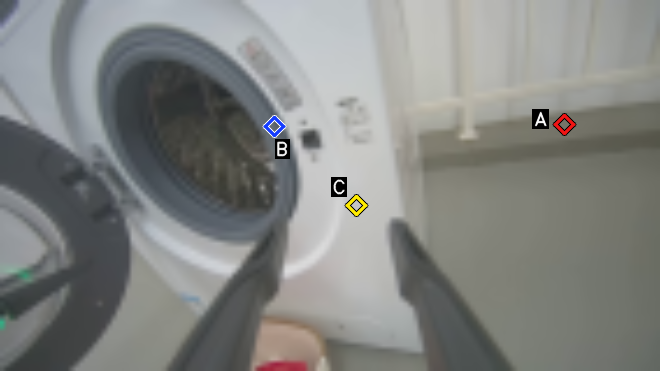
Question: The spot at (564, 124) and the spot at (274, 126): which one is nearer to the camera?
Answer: the spot at (274, 126)

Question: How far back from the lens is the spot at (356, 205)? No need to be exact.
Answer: 30 centimeters

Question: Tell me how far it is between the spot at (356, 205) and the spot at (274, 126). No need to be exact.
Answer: 13 centimeters

